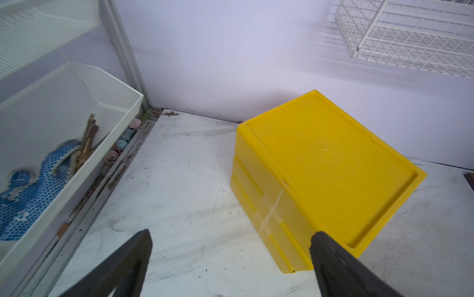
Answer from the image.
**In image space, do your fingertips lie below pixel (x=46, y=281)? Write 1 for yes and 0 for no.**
0

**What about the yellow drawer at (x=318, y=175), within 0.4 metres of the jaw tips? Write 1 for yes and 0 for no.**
1

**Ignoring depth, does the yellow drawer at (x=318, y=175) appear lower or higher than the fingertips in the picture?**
higher

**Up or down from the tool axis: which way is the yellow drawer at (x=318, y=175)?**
down

